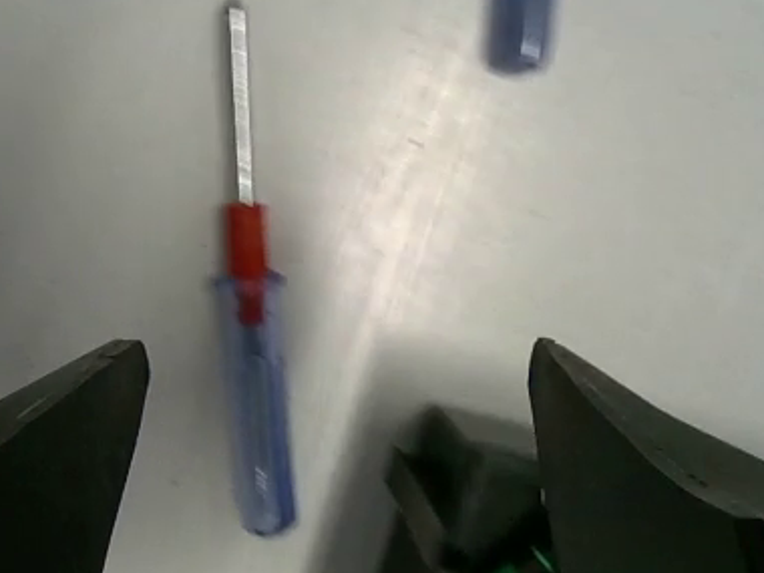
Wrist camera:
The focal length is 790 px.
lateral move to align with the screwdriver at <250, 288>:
Left: 3.4cm
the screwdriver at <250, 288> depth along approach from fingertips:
8.4cm
